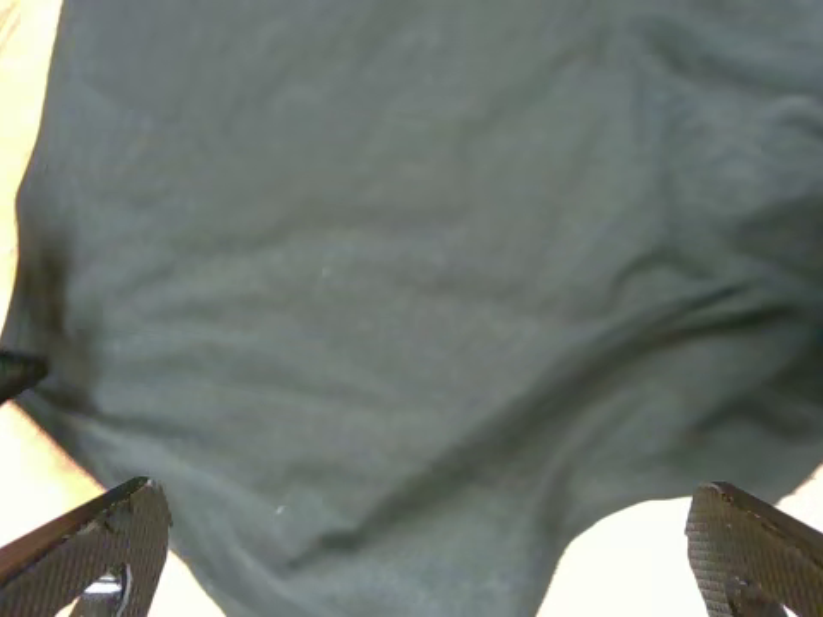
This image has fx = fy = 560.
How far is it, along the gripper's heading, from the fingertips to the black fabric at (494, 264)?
7.9 inches.

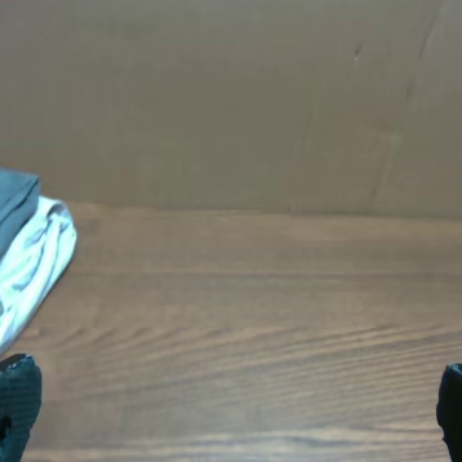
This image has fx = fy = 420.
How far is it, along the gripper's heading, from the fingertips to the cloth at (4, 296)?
9.8 inches.

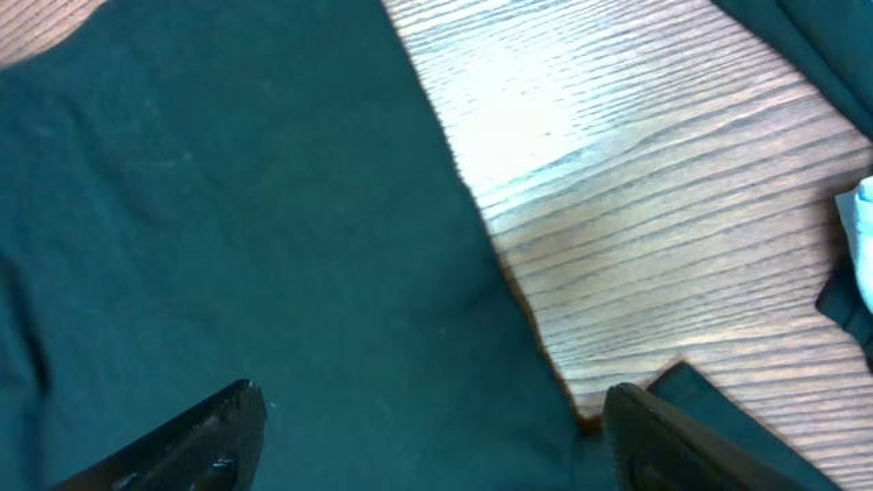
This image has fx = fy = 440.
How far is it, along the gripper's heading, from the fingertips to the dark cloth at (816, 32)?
6.3 inches.

